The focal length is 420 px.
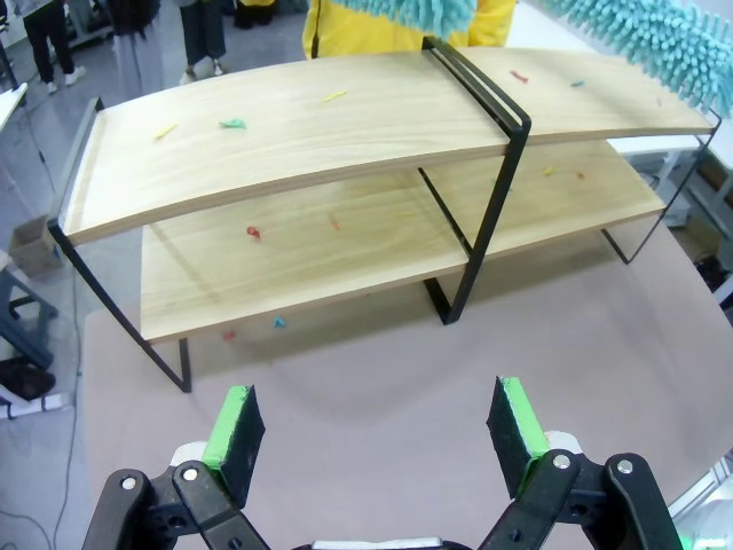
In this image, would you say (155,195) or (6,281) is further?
(6,281)

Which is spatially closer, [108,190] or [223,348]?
[108,190]

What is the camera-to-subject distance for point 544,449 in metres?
0.10

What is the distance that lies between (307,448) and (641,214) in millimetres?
617

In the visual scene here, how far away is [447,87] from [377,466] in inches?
18.18

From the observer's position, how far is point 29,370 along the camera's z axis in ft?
3.87

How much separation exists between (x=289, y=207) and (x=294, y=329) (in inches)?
7.31

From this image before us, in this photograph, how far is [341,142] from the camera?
335mm

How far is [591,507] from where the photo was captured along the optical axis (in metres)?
0.08

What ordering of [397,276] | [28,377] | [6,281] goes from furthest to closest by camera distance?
[28,377] → [6,281] → [397,276]

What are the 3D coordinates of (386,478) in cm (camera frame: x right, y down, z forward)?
(2.6, 25.6, 49.8)

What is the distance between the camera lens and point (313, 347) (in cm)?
59.9

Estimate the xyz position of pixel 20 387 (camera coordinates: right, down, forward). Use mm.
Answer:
(-1308, 403, 1140)

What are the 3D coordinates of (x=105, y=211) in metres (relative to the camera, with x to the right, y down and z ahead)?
(-0.213, -0.057, 0.292)

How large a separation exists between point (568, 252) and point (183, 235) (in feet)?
2.13

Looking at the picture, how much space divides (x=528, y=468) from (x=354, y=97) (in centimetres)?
36.4

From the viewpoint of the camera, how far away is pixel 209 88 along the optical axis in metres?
0.39

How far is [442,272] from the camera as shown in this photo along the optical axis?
0.49 meters

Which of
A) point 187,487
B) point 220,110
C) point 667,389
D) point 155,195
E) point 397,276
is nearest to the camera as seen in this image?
point 187,487

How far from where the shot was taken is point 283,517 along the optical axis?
1.520ft

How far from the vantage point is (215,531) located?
7.2 cm

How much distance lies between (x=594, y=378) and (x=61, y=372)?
1.67m

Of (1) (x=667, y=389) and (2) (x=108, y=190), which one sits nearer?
(2) (x=108, y=190)
